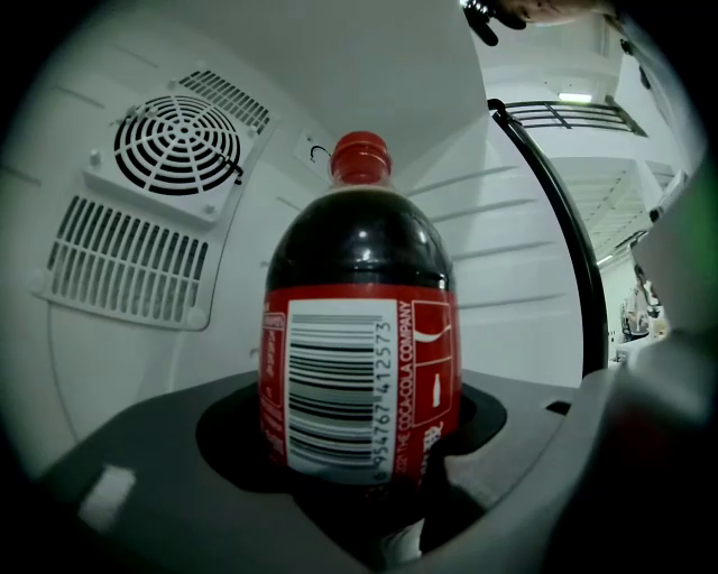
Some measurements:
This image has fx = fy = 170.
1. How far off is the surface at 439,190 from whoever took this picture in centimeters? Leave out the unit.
15.3
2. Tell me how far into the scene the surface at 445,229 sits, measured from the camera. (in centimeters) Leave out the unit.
14.3
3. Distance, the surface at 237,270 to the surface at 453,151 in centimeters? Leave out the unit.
24.2
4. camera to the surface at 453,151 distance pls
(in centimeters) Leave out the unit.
14.8
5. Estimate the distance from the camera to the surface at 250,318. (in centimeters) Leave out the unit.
10.5
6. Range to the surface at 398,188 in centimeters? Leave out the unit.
18.2
